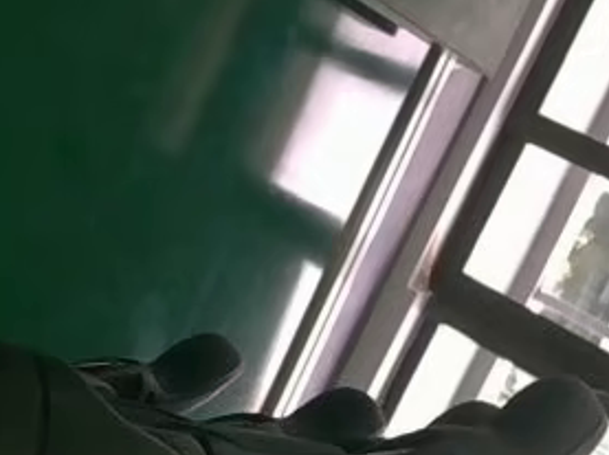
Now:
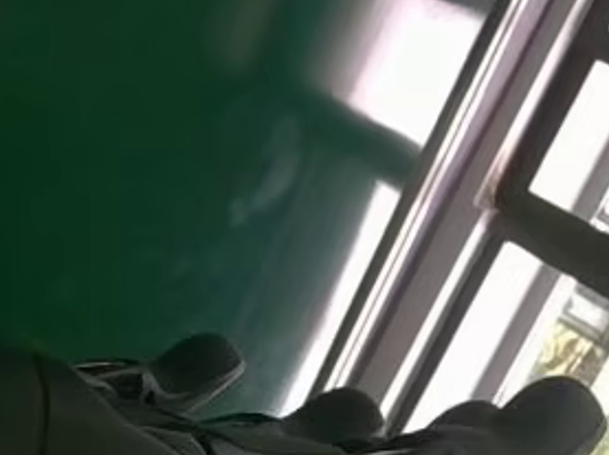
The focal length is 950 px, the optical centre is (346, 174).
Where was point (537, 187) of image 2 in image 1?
[471, 270]
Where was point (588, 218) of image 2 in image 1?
[523, 300]
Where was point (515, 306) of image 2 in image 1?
[451, 390]
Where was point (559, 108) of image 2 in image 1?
[491, 190]
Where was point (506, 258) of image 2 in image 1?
[442, 340]
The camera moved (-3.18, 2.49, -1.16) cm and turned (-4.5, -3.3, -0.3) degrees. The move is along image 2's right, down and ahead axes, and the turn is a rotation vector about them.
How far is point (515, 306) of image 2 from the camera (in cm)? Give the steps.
Match in image 1: (451, 390)
Lens distortion: small
With the camera's turn undone = (451, 390) rotated by (4.5, 3.3, 0.3) degrees = (504, 315)
Shift in x = 504 - 515 = -11 px
Pixels from centre = 504 - 346 = 158 px
Depth = (focal length * move right - pixels from centre * move ahead) / shift = (950 * (-3.18) - 158 * (-1.16)) / (-11) = (-3021 - (-183.28)) / (-11) = -2837.72 / (-11) = 258.0 cm
